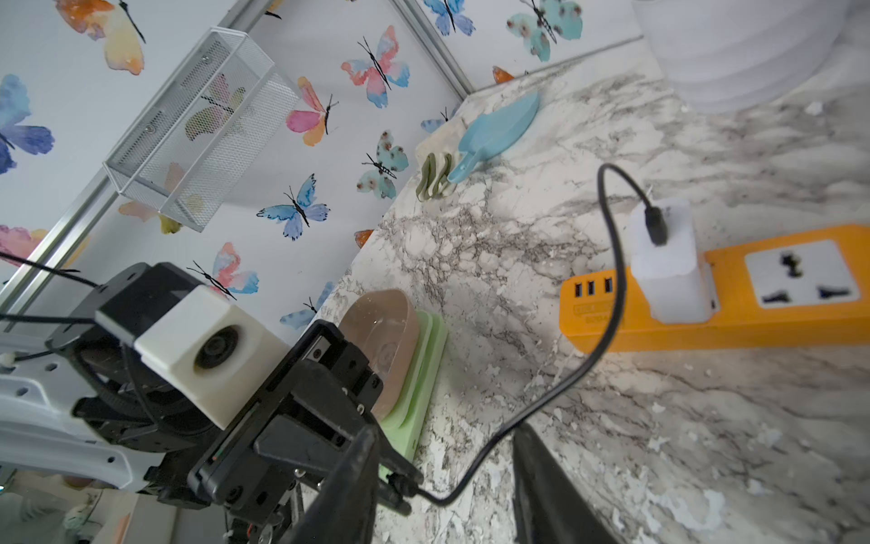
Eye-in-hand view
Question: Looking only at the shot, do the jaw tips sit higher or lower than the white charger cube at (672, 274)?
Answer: Lower

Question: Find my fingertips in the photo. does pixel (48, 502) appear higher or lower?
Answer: Lower

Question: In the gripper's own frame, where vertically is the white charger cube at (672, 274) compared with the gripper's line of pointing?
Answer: Up 0.7 inches

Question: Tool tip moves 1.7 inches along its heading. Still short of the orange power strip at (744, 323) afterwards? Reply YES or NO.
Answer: YES

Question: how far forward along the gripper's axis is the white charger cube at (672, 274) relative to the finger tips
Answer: About 2.9 inches

